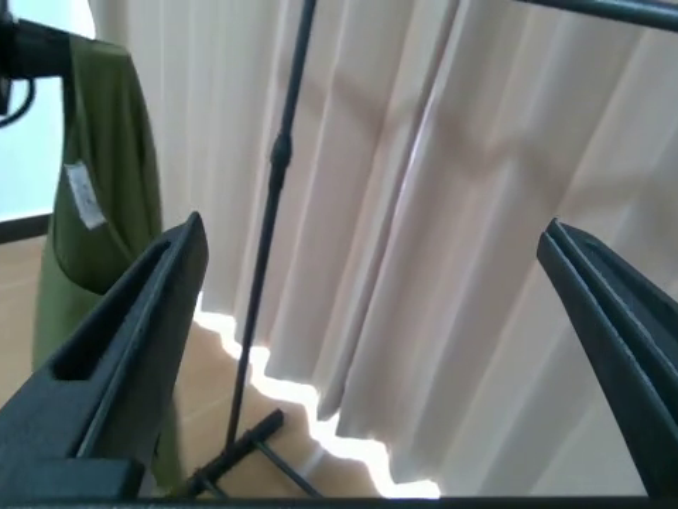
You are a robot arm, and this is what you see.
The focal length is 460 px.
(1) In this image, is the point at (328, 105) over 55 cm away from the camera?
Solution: yes
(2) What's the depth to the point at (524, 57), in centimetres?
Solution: approx. 72.9 cm
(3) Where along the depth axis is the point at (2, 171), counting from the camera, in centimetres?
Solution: approx. 155.5 cm
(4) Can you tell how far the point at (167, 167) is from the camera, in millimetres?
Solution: approx. 1385 mm
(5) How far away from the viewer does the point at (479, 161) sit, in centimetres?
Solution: approx. 81.9 cm
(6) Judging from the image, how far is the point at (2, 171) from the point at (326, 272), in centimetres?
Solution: approx. 124.0 cm
